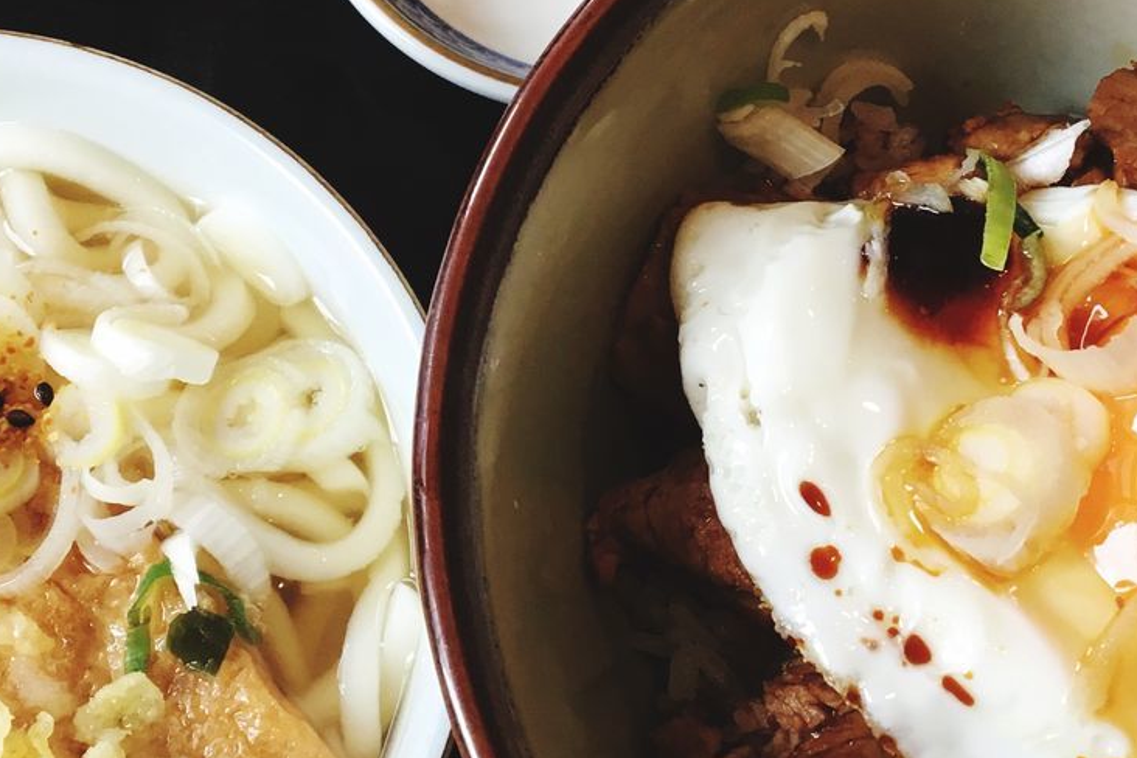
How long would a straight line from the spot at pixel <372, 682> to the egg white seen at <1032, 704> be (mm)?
~102 millimeters.
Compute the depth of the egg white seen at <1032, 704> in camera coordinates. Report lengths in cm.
~28.5 centimeters.
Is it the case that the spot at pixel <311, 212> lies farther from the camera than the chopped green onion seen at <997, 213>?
Yes.
